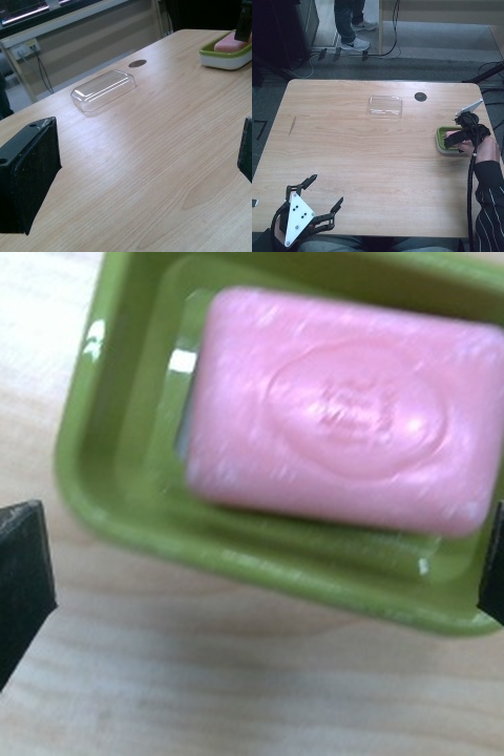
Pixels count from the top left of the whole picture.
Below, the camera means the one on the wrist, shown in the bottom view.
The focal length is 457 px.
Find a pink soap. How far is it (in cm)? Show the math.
Position in the image: (347, 410)
Endpoints: (193, 389), (503, 437)
Span in the image = √((503 - 193)² + (437 - 389)²) = 314 px
Actual span ≈ 7.5 cm
Depth = focal length × actual span / span in the image = 457 × 7.5 / 314 = 10.9 cm
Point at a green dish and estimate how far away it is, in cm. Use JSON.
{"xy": [112, 462], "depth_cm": 13.0}
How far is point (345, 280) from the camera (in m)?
0.12
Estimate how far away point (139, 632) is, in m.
0.15
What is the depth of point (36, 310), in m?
0.14
